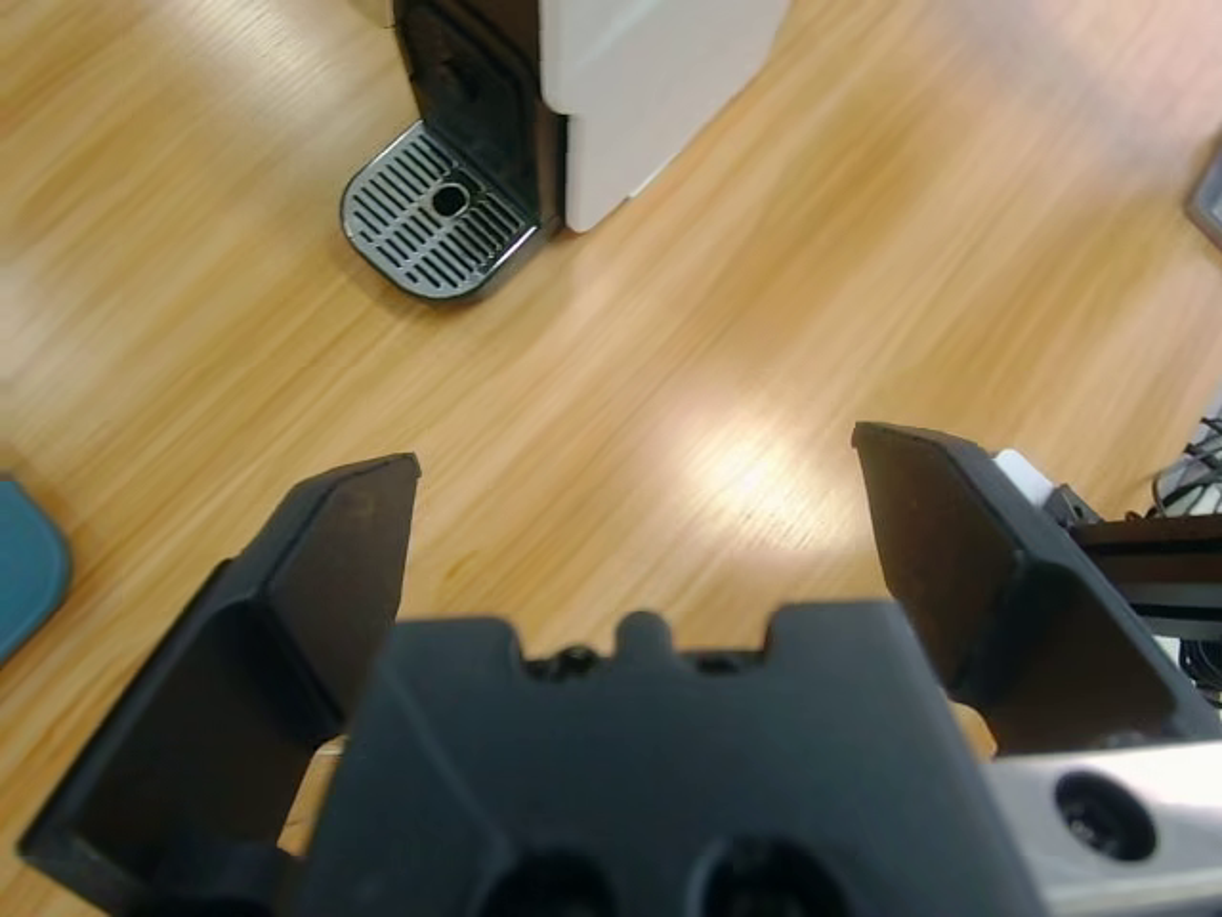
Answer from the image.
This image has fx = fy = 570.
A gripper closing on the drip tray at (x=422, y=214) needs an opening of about 0.083 m.
